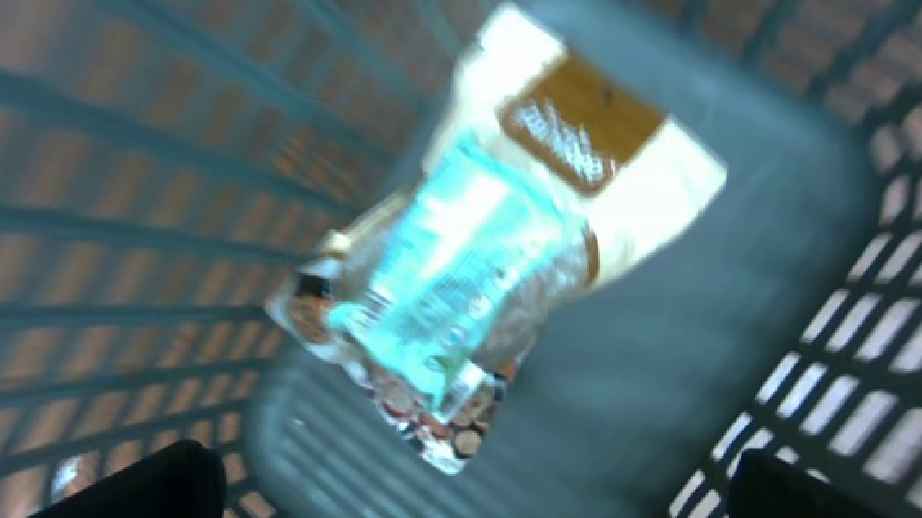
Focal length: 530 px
From where the picture was taken, the green packet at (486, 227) is about 0.257 m away.
From where the picture was taken, the grey basket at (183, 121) is about 0.183 m away.
The left/right gap between the gripper fingers and the grey basket measures 0.099 m left.
The gripper's vertical error to the grey basket, expressed in its own frame, is 0.042 m up.
With respect to the gripper tips, the lateral displacement of the green packet is 0.008 m right.
